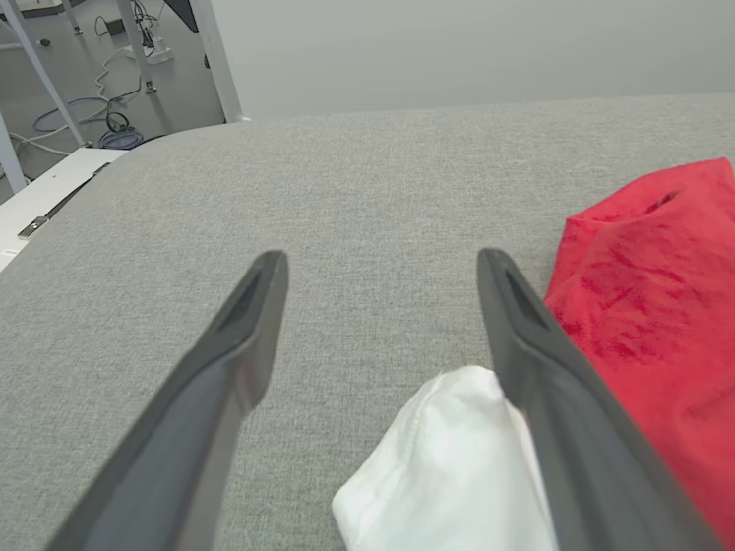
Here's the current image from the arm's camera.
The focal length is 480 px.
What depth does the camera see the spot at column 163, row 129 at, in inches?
51.3 in
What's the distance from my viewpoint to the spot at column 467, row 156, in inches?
13.4 in
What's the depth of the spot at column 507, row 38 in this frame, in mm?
592 mm
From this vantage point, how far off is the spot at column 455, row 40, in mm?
601 mm
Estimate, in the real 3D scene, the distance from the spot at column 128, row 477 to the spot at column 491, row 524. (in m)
0.138 m
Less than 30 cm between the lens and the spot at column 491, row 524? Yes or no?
yes
